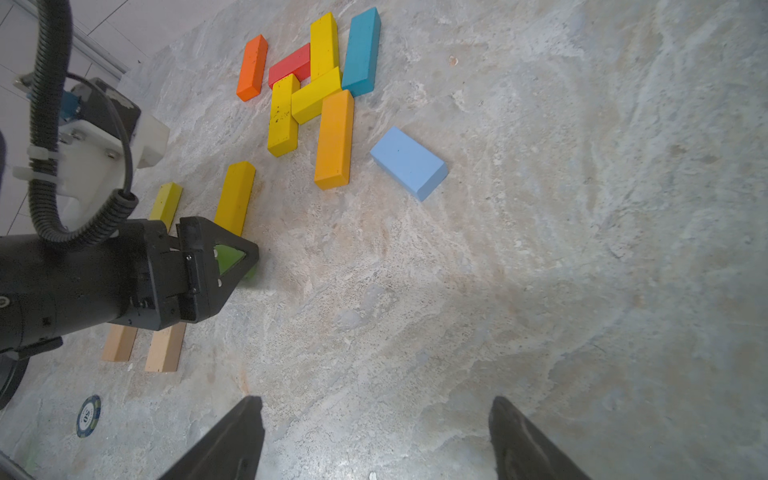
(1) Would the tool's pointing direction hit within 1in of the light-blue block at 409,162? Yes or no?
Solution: No.
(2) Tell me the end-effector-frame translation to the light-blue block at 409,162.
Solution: Right 1.0in, up 2.1in and forward 5.8in.
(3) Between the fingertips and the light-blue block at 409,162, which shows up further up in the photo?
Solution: The light-blue block at 409,162.
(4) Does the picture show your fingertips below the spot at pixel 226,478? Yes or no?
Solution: No.
